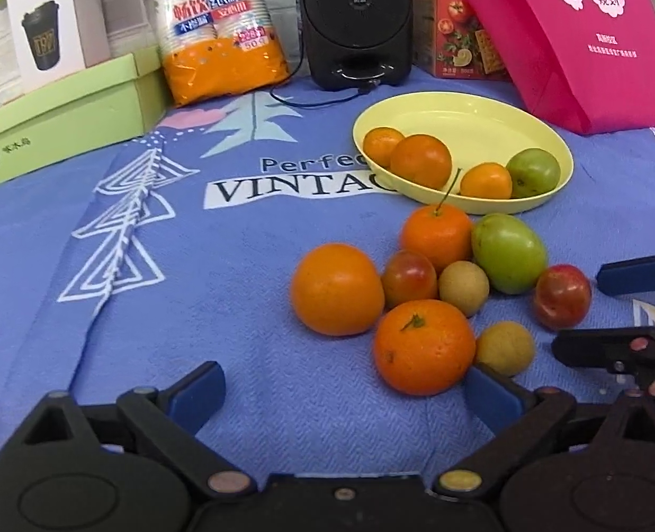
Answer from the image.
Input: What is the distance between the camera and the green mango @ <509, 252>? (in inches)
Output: 7
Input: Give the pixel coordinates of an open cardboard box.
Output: not visible
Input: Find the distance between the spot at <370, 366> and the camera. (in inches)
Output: 7
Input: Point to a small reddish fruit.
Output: <408, 276>
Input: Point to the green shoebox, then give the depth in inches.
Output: <59, 125>, 14 inches
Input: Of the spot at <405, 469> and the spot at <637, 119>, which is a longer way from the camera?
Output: spot at <637, 119>
